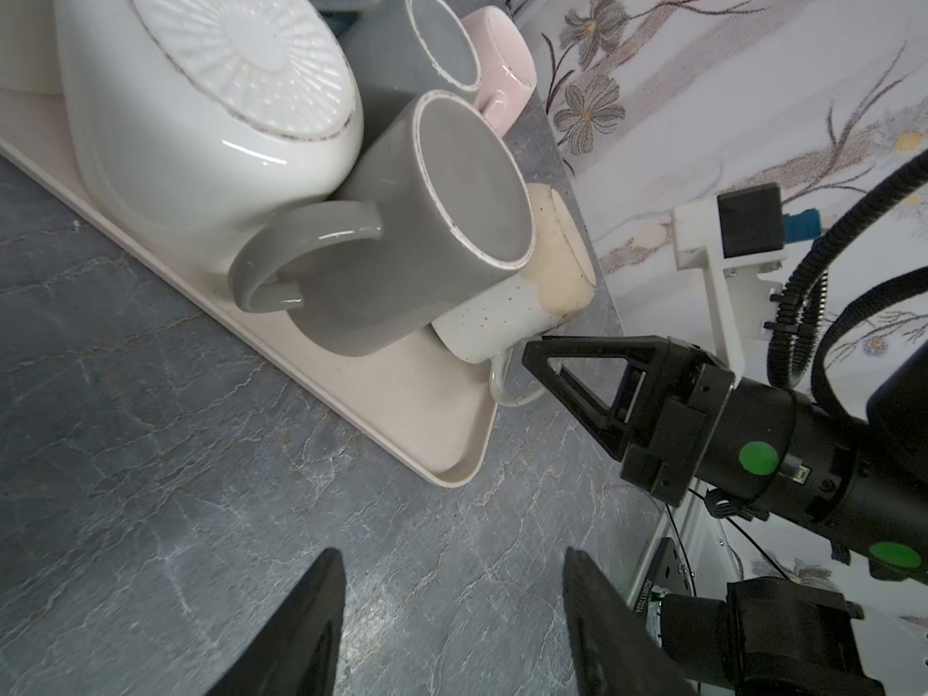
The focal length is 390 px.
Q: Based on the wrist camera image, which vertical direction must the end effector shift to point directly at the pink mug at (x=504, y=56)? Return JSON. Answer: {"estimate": "up"}
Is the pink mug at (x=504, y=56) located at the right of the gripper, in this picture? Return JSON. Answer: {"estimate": true}
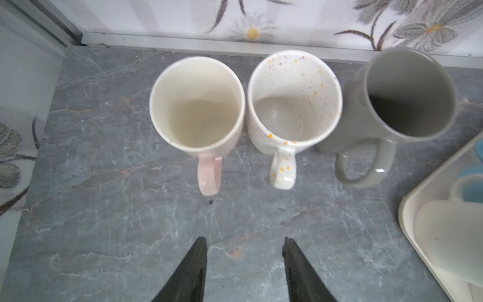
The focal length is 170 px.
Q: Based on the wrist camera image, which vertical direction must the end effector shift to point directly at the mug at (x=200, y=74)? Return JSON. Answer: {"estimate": "up"}
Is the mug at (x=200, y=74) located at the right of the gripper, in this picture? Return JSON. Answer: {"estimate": false}
